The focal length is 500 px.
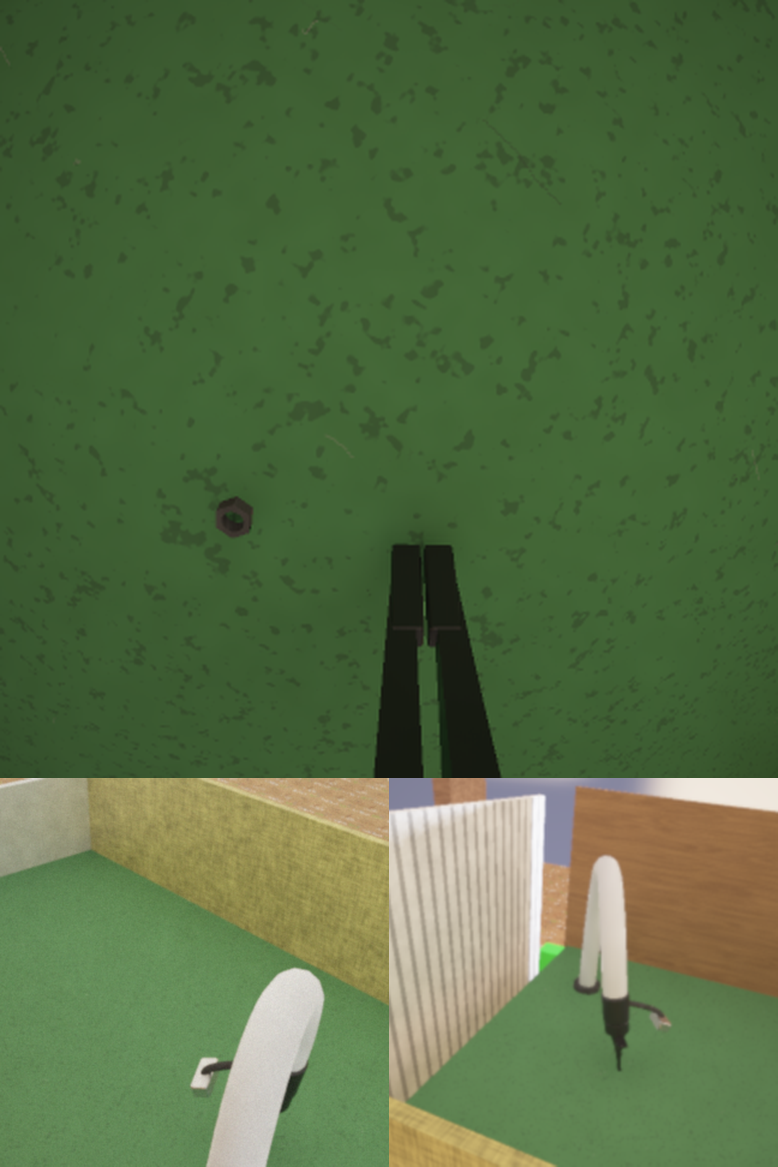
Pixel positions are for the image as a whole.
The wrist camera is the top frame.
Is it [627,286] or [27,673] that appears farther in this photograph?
[27,673]

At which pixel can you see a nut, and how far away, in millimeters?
[230, 523], 132 millimeters

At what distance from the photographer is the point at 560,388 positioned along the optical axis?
13.0cm

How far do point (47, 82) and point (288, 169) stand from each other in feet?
0.255

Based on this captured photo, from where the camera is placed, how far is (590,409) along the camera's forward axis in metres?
0.133

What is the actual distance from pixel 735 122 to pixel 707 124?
1.3cm

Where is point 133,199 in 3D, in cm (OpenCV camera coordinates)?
(-6.5, -4.8, 10.8)

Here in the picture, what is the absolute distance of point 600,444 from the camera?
13.7 centimetres

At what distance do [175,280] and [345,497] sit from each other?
0.073 meters

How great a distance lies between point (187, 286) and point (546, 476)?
111 mm

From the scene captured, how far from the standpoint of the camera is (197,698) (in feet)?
0.504

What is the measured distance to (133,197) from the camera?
0.107m

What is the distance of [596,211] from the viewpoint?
118mm

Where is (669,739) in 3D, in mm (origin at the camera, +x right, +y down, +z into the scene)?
(154, 196, 195)

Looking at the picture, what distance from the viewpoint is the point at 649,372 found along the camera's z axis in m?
0.132

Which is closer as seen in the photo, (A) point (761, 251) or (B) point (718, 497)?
(A) point (761, 251)

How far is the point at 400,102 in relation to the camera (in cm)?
10.7
